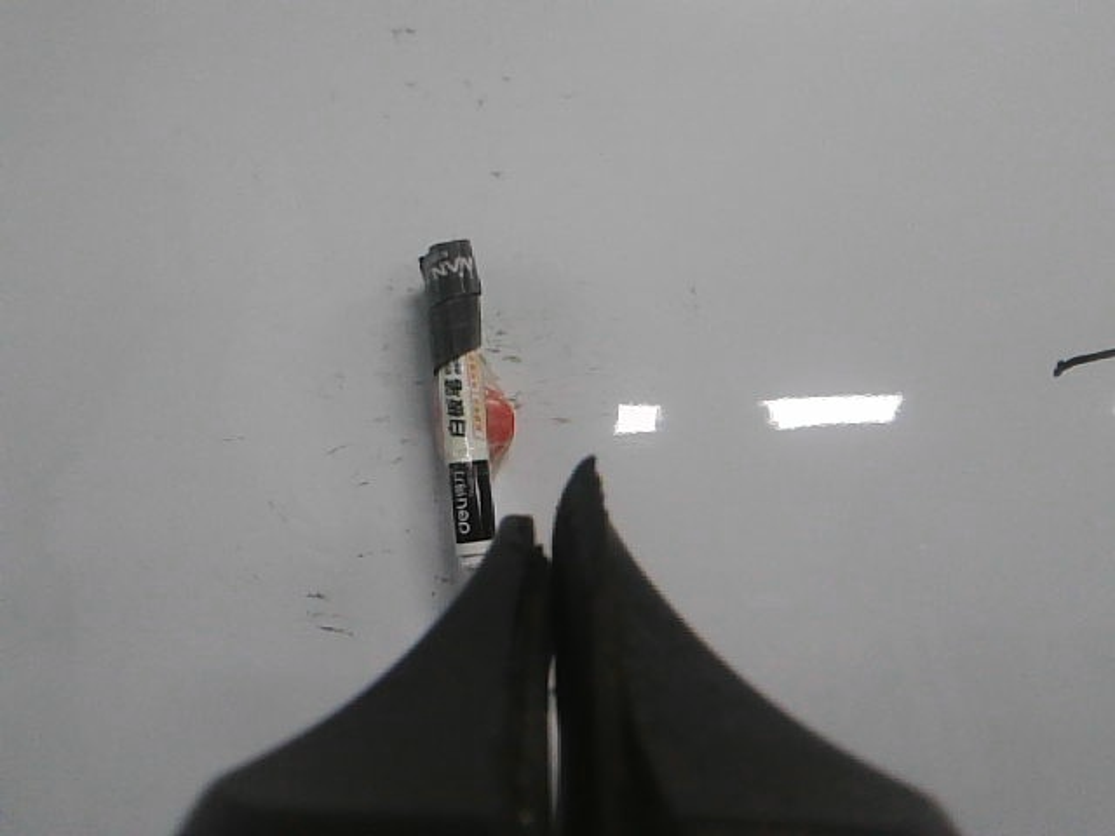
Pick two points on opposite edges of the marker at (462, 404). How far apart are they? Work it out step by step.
Actual span ≈ 1.7 cm
Edge pixels: (439, 408), (486, 402)
Span in pixels = √((486 - 439)² + (408 - 402)²) = 47 px
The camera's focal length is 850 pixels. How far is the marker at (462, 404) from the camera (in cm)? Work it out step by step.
Distance from the camera = focal length × actual span / span in pixels = 850 × 1.7 / 47 = 30.7 cm
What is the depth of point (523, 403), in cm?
32.9
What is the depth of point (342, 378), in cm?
33.0
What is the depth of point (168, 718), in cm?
31.7
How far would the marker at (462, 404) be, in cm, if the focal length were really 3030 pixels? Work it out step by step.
Distance from the camera = focal length × actual span / span in pixels = 3030 × 1.7 / 47 = 109.6 cm
